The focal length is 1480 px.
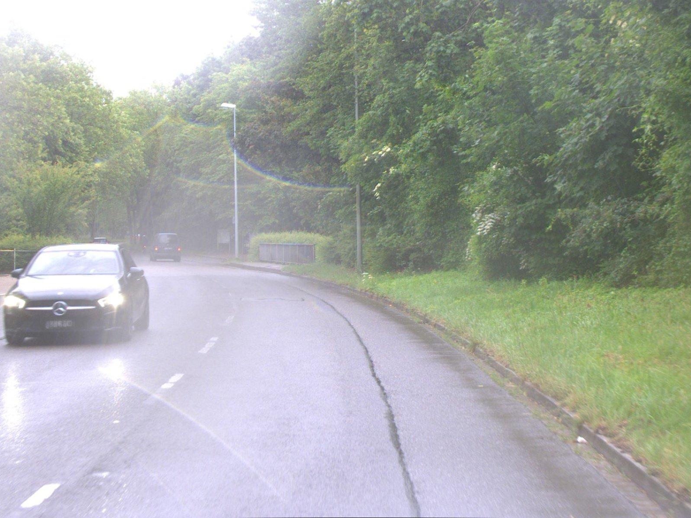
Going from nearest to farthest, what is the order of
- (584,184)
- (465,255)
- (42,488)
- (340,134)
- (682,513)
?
1. (682,513)
2. (42,488)
3. (584,184)
4. (465,255)
5. (340,134)

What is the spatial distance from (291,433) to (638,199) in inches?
627

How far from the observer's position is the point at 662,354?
1402cm

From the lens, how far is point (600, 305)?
21.3 m

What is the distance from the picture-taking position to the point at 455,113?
3854 cm

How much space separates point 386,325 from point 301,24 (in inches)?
1092

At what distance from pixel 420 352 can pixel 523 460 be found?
344 inches

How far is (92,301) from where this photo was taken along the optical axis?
21.5 metres

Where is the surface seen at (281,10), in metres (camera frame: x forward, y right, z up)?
(50.44, -2.19, 8.42)

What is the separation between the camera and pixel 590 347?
48.5 ft

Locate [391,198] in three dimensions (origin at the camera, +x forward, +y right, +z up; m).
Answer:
(46.13, 1.42, 1.87)

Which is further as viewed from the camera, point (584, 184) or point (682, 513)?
point (584, 184)

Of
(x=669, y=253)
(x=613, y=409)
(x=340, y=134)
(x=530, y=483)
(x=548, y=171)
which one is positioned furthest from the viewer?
(x=340, y=134)

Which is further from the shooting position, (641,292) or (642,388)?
(641,292)

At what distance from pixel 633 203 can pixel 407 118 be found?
18.2 m

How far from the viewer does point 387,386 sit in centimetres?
1454

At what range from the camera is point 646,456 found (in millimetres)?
9368

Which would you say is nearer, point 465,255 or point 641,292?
point 641,292

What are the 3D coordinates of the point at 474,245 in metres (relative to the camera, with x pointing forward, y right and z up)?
(39.44, 3.45, 0.37)

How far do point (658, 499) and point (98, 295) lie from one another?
1401cm

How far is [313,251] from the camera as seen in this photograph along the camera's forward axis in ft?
215

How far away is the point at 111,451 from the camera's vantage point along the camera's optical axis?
1019 cm

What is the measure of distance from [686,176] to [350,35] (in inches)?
1051
